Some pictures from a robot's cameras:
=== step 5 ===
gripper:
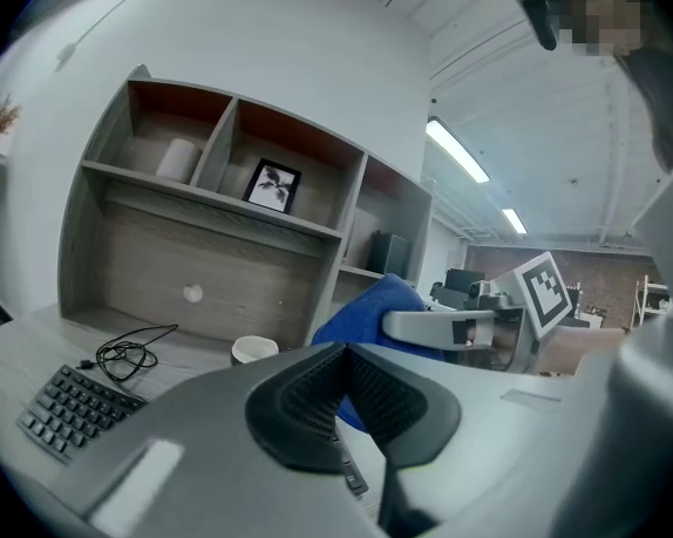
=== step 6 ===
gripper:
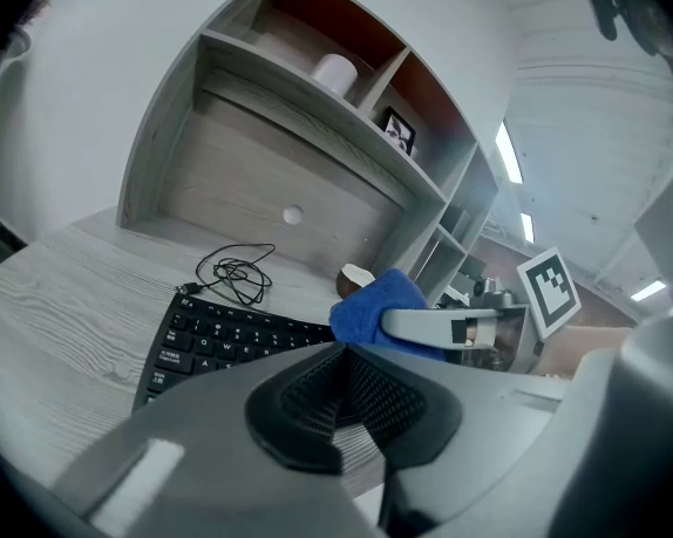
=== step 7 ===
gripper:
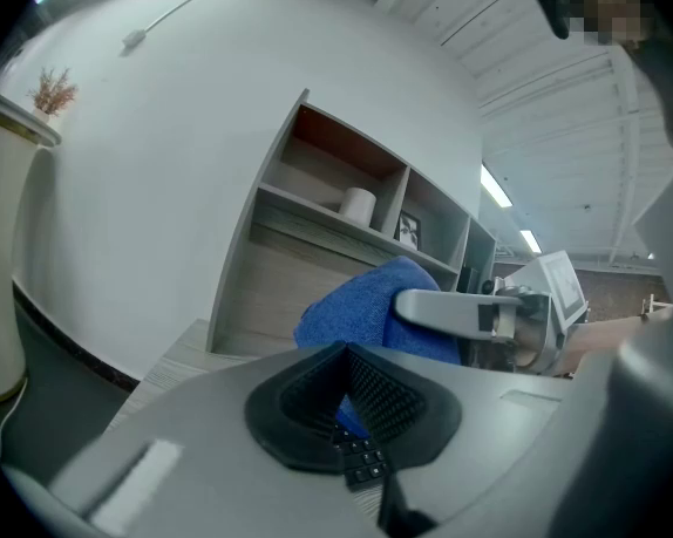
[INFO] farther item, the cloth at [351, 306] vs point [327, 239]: point [327, 239]
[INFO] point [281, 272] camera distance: 458 millimetres
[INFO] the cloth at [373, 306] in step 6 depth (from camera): 171 millimetres
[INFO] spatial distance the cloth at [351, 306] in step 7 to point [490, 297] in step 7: 106 millimetres
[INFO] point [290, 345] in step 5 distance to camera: 493 millimetres
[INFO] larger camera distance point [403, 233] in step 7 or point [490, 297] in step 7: point [403, 233] in step 7
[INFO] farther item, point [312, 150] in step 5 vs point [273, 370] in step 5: point [312, 150] in step 5
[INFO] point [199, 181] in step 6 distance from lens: 303 millimetres
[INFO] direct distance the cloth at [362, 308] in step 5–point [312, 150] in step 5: 430 millimetres
